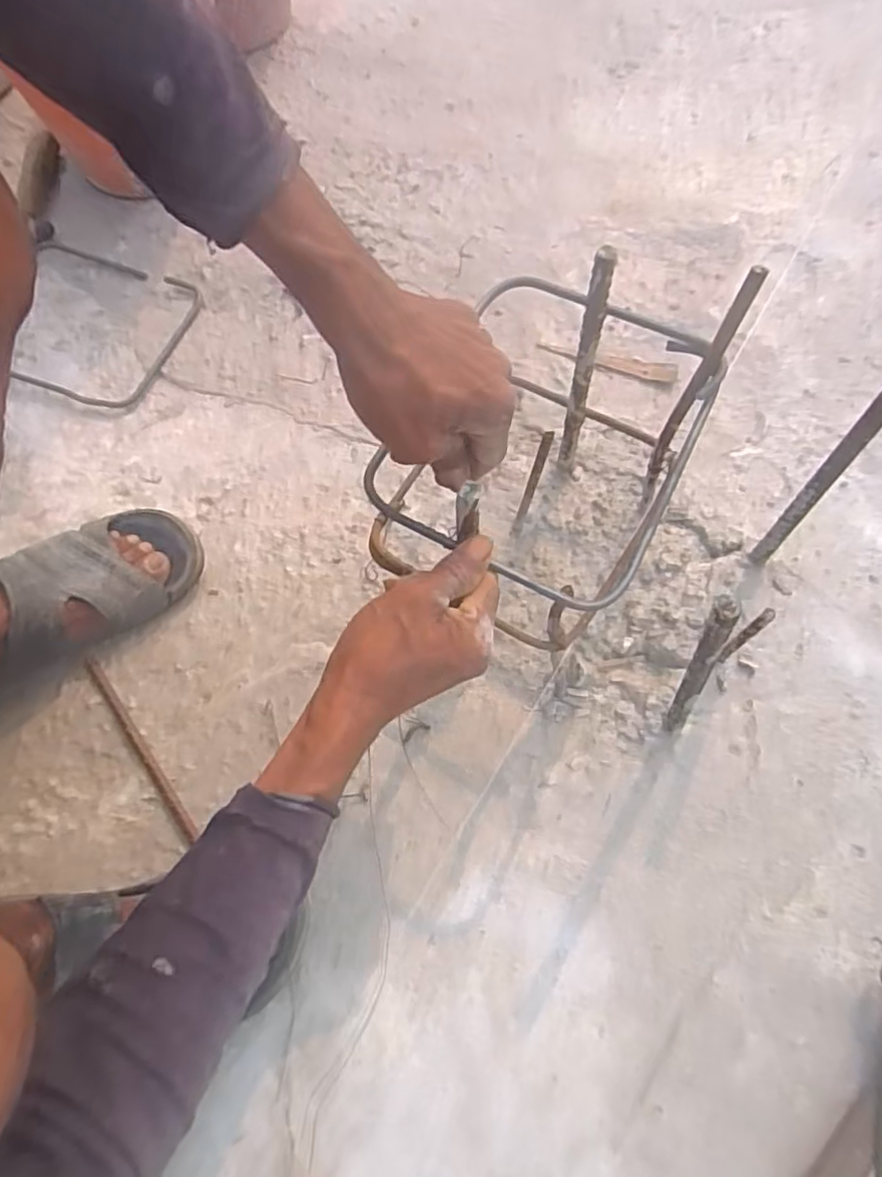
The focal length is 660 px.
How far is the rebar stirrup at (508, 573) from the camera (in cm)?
45.3
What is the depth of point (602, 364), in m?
0.676
